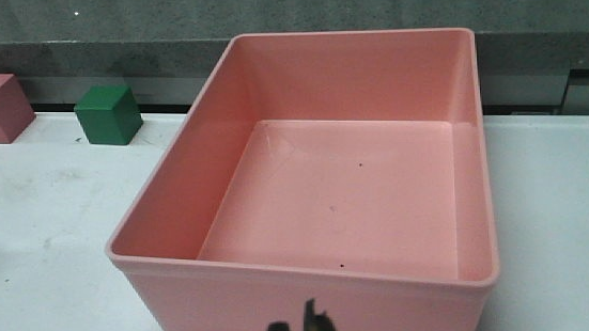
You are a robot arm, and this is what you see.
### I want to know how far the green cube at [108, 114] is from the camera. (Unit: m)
That's 0.582 m.

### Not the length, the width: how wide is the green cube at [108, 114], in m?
Approximately 0.068 m.

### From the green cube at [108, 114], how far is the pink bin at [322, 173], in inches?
Roughly 9.8 in in a straight line.

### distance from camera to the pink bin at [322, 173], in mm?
Somewhere near 526 mm.

